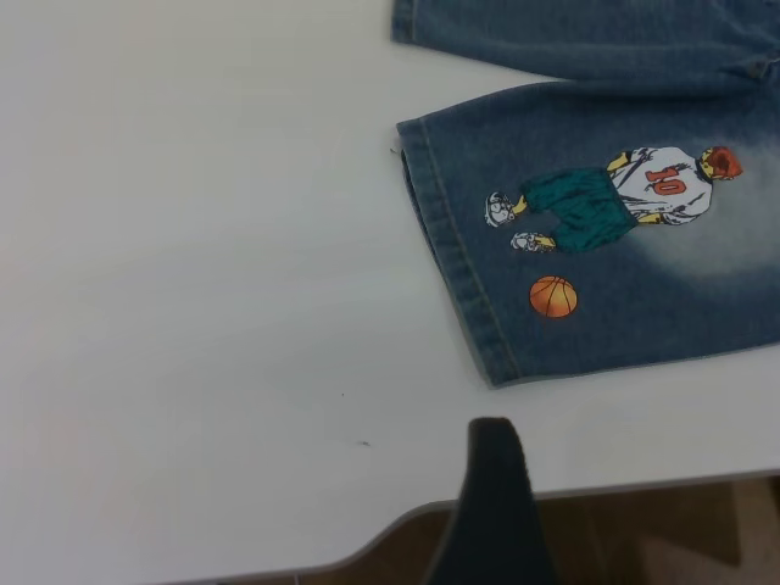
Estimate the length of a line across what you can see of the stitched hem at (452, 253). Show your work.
Physical size ~ 2.1 cm
Endpoints: (435, 260), (466, 248)
Apparent size = sqrt((466 - 435)**2 + (260 - 248)**2) = 33 px
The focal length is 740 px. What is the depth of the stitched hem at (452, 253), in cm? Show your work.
Depth = focal length * physical size / apparent size = 740 * 2.1 / 33 = 47.1 cm
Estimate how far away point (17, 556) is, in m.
0.38
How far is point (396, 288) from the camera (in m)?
0.46
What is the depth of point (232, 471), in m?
0.40
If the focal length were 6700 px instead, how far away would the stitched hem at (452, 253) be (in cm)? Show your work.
Depth = focal length * physical size / apparent size = 6700 * 2.1 / 33 = 426.4 cm
